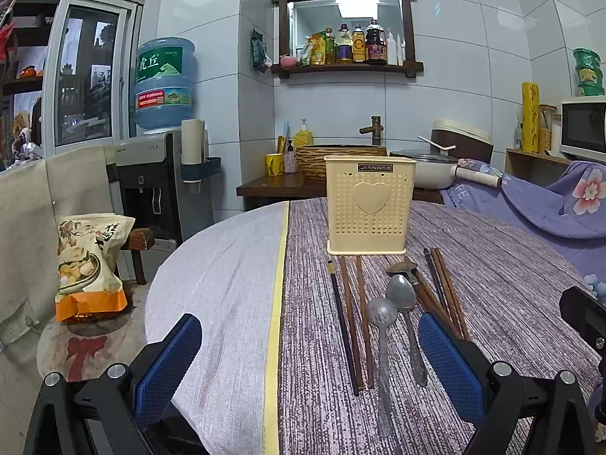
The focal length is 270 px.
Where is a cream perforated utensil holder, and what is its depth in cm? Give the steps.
Position in the image: (370, 192)
Opposite edges: (328, 205), (410, 205)
Apparent size = 410 − 328 = 82 px
True size ≈ 13.0 cm
Distance from the camera = focal length × true size ÷ apparent size = 270 × 13.0 ÷ 82 = 42.8 cm
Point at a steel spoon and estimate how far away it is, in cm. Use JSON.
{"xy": [399, 290], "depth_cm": 29.9}
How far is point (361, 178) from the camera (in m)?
0.388
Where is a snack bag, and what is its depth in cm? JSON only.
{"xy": [90, 243], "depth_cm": 42.3}
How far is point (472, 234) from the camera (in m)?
0.506
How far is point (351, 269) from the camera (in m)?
0.392
